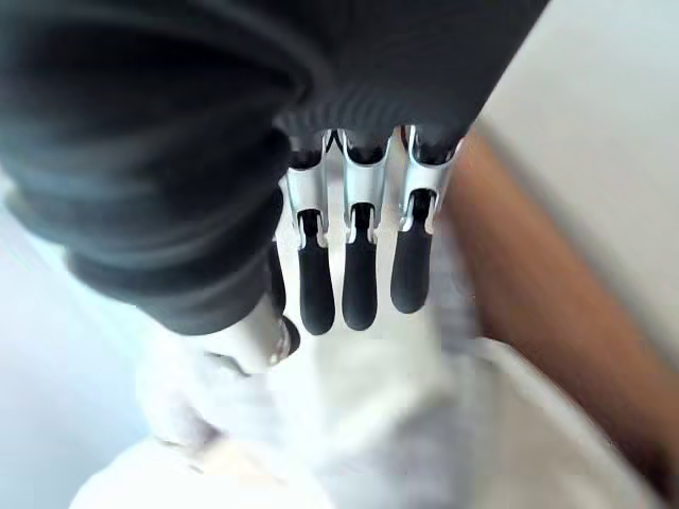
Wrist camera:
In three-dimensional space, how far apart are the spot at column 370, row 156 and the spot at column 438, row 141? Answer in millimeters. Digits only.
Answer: 28
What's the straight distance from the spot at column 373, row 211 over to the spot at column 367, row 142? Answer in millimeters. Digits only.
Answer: 33
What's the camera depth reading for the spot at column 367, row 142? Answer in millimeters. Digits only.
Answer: 122
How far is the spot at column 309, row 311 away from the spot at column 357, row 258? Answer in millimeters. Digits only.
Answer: 33
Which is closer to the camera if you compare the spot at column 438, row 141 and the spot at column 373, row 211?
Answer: spot at column 438, row 141
